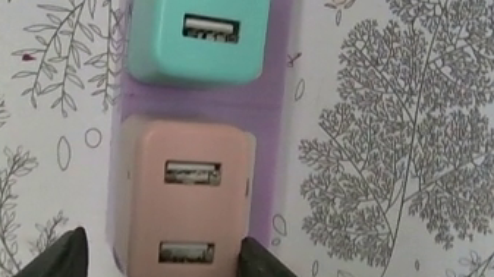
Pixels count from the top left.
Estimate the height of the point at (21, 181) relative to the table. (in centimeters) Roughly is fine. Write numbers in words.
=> zero centimetres
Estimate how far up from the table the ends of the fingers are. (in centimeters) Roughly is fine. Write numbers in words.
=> five centimetres
